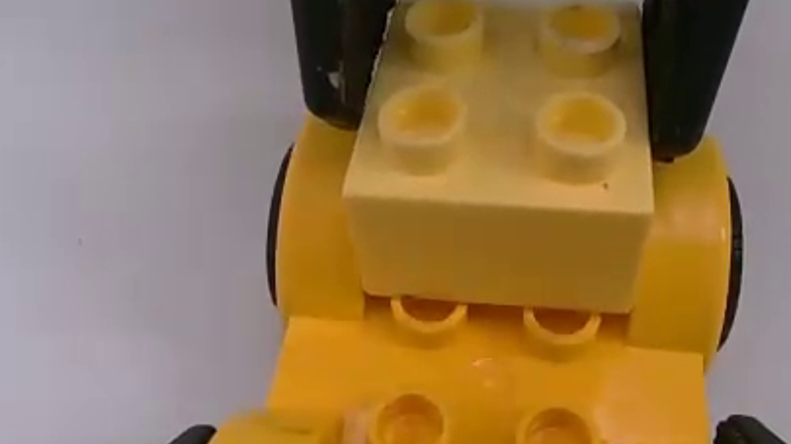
the pale yellow brick at (504, 251) depth from viewpoint:
86 mm.
gripper opening for the pale yellow brick at (504, 251):
33 mm.
